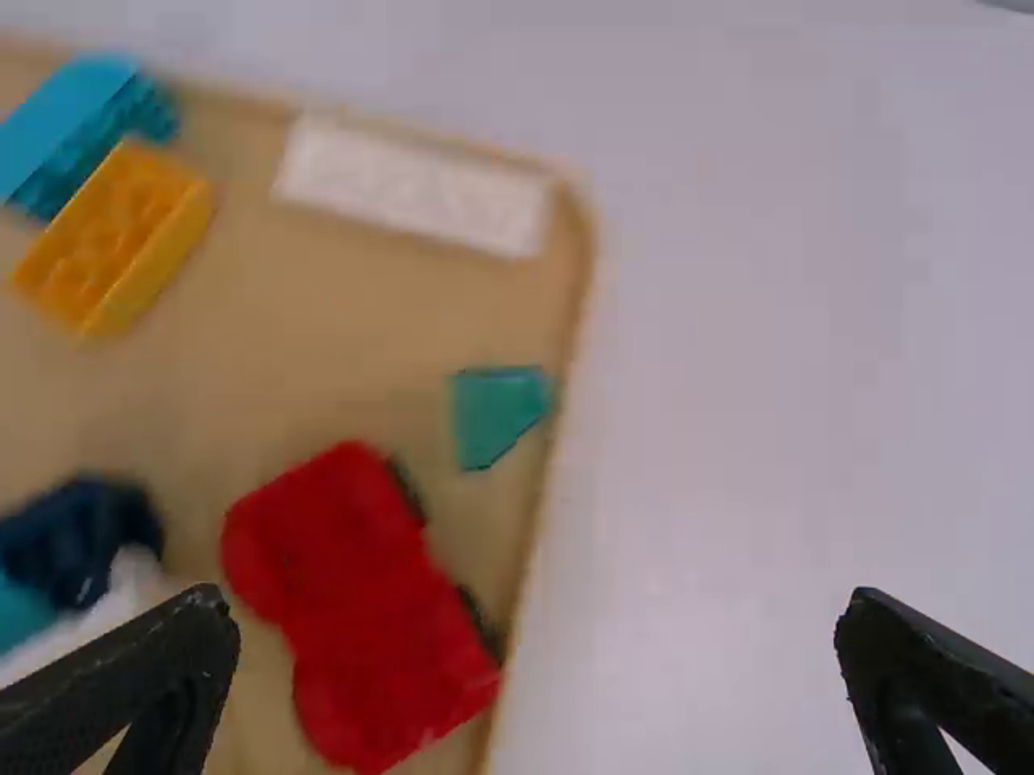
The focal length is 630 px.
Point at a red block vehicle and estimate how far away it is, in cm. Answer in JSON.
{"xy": [364, 606], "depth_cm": 18.8}
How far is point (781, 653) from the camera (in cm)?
22.6
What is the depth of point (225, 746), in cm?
20.9
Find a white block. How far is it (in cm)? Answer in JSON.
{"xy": [416, 184], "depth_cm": 22.6}
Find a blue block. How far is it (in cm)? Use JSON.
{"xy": [81, 131], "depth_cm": 20.8}
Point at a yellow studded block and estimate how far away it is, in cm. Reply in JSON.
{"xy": [113, 241], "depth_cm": 20.9}
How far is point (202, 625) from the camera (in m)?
0.086
